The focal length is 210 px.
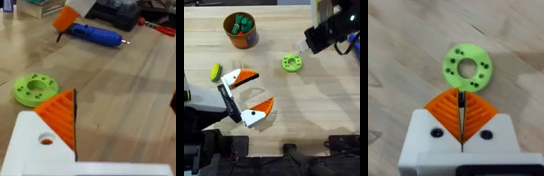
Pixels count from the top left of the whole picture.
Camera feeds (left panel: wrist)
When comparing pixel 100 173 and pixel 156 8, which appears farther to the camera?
pixel 156 8

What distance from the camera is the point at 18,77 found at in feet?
1.490

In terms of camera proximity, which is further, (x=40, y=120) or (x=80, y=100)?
(x=80, y=100)

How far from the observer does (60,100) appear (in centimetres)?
17.1

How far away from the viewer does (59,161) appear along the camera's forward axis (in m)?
0.116

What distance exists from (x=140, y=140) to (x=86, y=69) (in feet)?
0.750

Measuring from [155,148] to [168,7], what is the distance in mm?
1101

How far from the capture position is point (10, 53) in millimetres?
525

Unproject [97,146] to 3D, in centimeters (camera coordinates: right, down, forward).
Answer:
(1.6, 9.7, 35.5)

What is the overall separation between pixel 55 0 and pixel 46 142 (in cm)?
78.5

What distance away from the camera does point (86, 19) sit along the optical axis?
2.736 feet

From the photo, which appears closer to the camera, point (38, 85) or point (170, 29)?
point (38, 85)

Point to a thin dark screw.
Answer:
(58,38)

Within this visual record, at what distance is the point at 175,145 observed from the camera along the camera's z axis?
15.60 inches

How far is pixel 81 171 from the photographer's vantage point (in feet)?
0.328

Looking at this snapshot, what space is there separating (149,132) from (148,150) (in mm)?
43

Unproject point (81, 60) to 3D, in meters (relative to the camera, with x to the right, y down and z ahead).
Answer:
(-0.018, -0.073, 0.567)

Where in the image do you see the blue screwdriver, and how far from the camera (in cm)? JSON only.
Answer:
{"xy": [98, 35], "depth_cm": 64.5}

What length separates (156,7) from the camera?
3.755 feet
